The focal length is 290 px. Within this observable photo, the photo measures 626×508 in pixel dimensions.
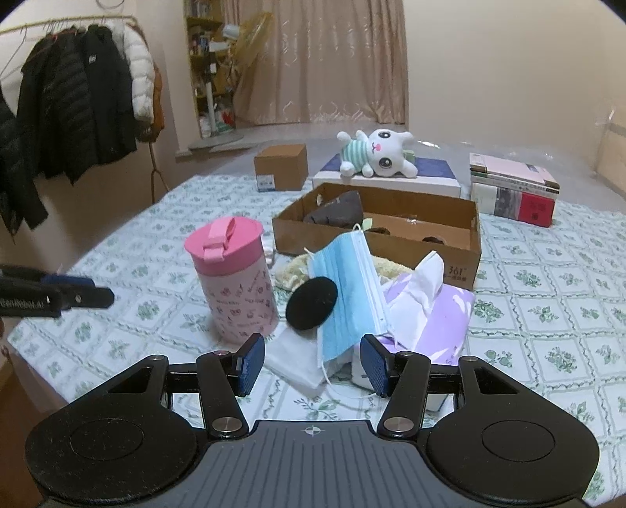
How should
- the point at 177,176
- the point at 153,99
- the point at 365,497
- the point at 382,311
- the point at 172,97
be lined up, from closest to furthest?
the point at 365,497 < the point at 382,311 < the point at 153,99 < the point at 172,97 < the point at 177,176

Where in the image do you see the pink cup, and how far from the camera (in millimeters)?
[234,279], 307 millimeters

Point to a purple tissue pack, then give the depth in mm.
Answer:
[438, 312], 271 mm

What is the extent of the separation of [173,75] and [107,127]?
95.8 centimetres

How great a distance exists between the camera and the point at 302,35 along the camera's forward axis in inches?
67.20

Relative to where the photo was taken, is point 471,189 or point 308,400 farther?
point 471,189

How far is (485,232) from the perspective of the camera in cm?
52.3

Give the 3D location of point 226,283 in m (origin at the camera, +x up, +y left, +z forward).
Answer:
(-0.014, 0.092, 0.307)

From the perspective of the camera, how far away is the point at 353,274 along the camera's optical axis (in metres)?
0.323

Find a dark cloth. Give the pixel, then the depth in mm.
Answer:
(336, 208), 546 mm

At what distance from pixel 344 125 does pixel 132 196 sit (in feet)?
4.855

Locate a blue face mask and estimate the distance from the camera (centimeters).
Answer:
(348, 289), 31.7 centimeters

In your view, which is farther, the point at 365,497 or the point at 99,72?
the point at 99,72

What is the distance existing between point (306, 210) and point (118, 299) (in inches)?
15.88

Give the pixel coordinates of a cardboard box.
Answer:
[394,228]

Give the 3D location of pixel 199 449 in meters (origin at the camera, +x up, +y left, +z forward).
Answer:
(-0.036, 0.023, 0.048)

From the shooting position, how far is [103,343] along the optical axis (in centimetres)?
35.7

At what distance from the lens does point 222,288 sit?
0.312 m

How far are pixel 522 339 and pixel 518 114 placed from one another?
1.421 meters

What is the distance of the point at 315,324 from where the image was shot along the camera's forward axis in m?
0.334

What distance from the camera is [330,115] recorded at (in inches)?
80.74

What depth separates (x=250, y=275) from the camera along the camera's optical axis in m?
0.317
